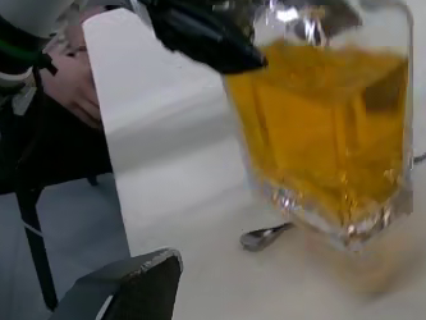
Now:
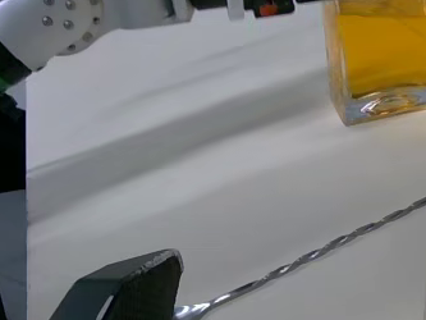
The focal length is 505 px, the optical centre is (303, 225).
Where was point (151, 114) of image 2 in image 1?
[211, 82]
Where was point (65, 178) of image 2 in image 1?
[144, 136]
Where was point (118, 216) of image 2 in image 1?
[195, 163]
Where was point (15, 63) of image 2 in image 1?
moved
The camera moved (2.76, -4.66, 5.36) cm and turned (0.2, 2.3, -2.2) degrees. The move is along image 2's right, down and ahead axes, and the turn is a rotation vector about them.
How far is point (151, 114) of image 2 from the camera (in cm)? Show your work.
Same point in image 1: (211, 82)
Lens distortion: small
Without the rotation = (211, 82) rotated by (-0.2, -2.3, 2.2) degrees = (196, 79)
Shift in x = 196 - 151 = 45 px
Pixels from centre = 196 - 303 = -107 px
Depth = (focal length · move right - pixels from centre · move ahead) / shift = (505 · 2.76 - (-107) · 5.36) / 45 = (1393.8 - (-573.52)) / 45 = 1967.32 / 45 = 43.7 cm
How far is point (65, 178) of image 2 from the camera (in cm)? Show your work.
Same point in image 1: (144, 136)
Lens distortion: small
Without the rotation = (144, 136) rotated by (-0.2, -2.3, 2.2) degrees = (125, 130)
Shift in x = 125 - 65 = 60 px
Pixels from centre = 125 - 303 = -178 px
Depth = (focal length · move right - pixels from centre · move ahead) / shift = (505 · 2.76 - (-178) · 5.36) / 60 = (1393.8 - (-954.08)) / 60 = 2347.88 / 60 = 39.1 cm
